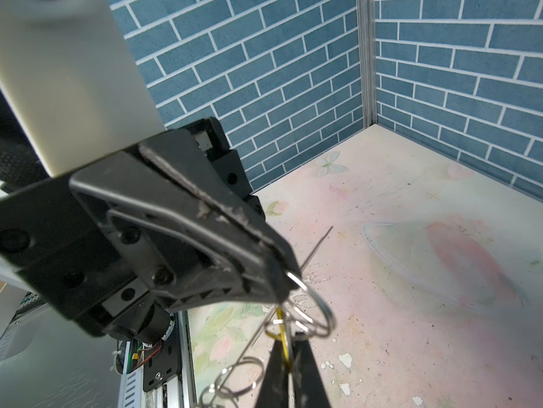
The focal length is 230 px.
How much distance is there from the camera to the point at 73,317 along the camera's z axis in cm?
9.1

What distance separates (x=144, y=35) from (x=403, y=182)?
637 millimetres

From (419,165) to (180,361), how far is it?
2.206 ft

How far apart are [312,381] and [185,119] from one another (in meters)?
0.627

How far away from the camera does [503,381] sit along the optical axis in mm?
265

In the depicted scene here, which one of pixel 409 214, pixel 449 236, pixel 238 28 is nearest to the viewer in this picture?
pixel 449 236

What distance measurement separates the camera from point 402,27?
544 millimetres

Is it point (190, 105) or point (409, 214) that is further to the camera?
point (190, 105)

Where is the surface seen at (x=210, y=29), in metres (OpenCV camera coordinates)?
(-0.129, -0.353, 0.526)

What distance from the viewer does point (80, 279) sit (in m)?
0.092

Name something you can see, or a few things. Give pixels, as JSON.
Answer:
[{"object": "yellow key", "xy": [282, 319]}]

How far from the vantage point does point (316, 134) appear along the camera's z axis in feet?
2.486

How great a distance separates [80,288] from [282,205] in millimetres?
552

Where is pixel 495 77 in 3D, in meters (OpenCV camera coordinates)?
(0.421, -0.223, 0.409)

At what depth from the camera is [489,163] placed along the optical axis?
484mm

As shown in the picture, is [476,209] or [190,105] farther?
[190,105]

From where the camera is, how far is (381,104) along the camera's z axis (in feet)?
2.377

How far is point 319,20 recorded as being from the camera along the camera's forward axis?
59.2cm
